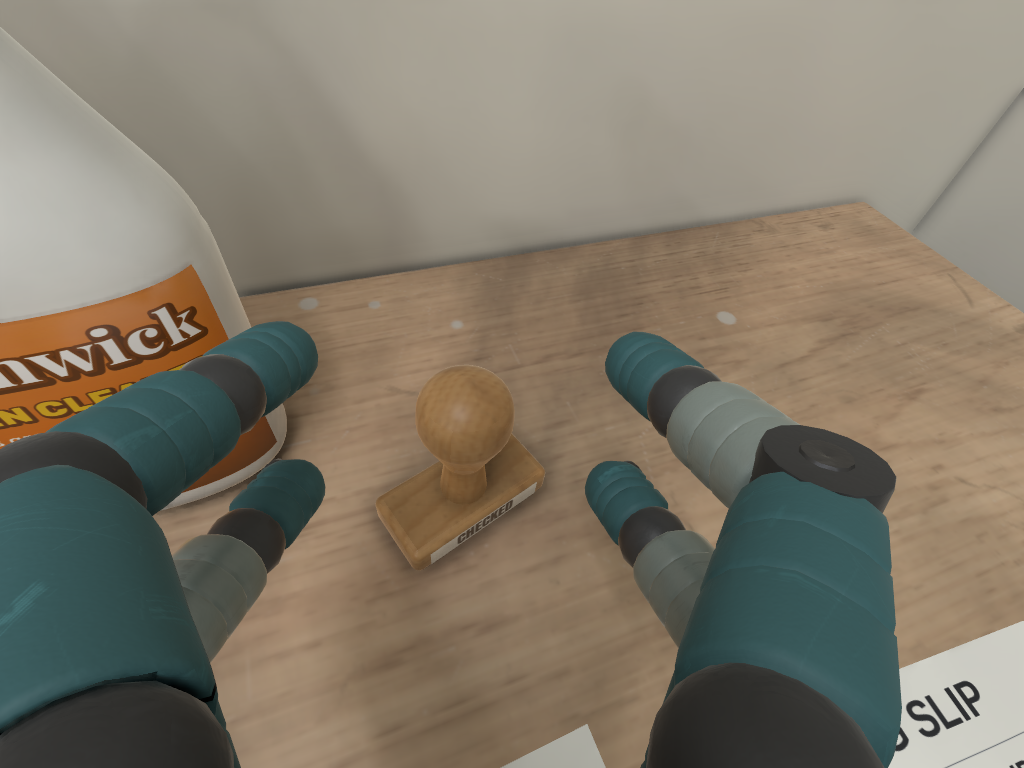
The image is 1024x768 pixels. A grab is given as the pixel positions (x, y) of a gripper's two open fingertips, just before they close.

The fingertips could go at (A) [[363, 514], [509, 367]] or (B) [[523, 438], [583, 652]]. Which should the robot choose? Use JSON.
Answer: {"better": "A", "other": "finger_hits_object"}

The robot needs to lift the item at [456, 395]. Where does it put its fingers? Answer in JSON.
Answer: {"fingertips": [[384, 444], [540, 446]]}

